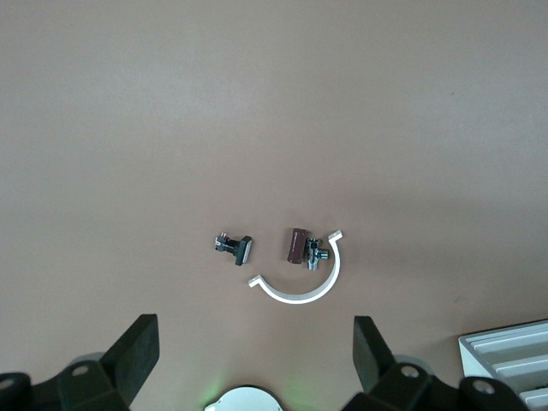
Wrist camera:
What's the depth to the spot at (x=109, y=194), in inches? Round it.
The camera is 24 inches from the spot at (x=109, y=194).
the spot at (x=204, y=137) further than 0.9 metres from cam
No
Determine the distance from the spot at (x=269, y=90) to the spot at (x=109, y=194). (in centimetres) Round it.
That's roughly 35 centimetres.
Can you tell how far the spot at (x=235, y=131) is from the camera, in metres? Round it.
It's roughly 0.59 metres from the lens.
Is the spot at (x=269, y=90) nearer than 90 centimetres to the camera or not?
Yes
